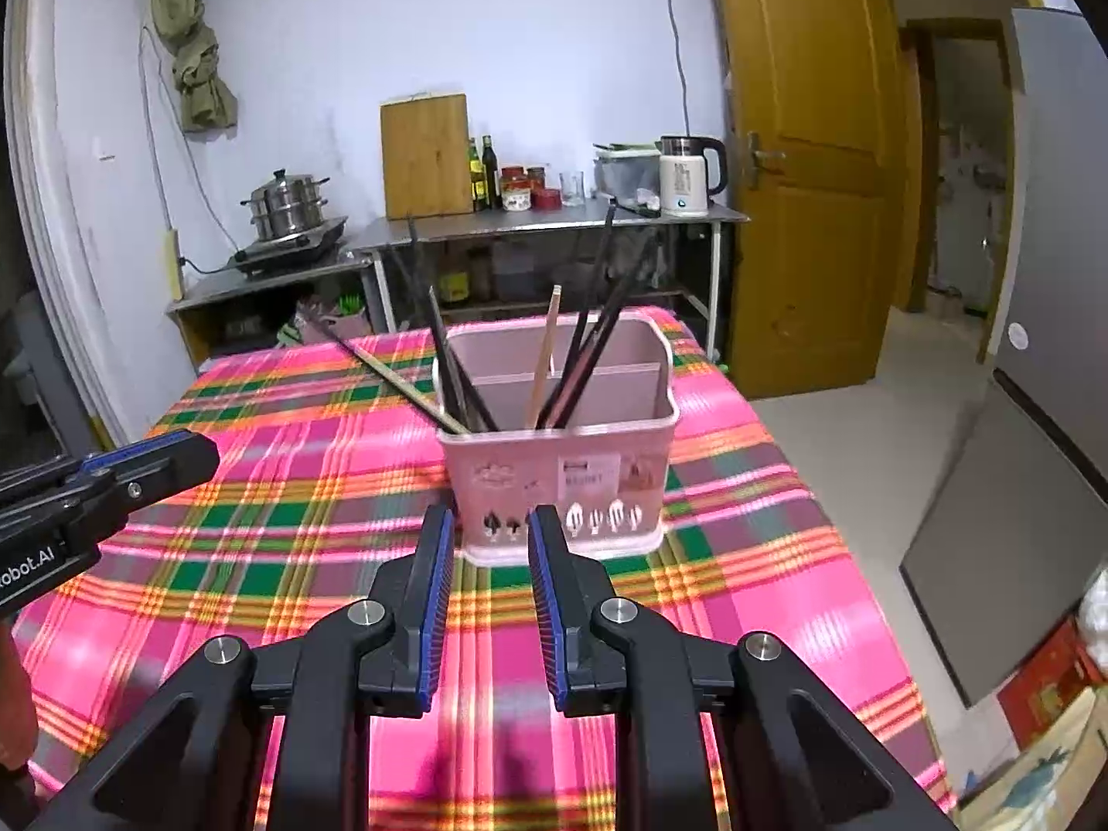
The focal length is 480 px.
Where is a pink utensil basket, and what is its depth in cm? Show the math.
Position in the image: (603, 468)
Opposite edges: (443, 446), (673, 432)
Size in the image = sqrt((673 - 443)^2 + (446 - 432)^2) = 230 px
Real size ≈ 13.8 cm
Distance = focal length * real size / size in the image = 480 * 13.8 / 230 = 28.8 cm
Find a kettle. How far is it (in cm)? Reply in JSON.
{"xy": [684, 167], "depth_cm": 113.2}
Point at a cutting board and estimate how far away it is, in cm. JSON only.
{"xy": [427, 178], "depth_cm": 153.1}
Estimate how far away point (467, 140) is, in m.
1.450
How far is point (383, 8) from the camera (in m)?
1.240
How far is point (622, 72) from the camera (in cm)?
135.8
